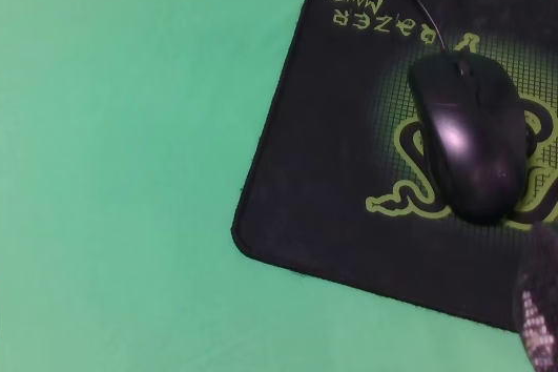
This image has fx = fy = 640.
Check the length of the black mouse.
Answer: 109 mm
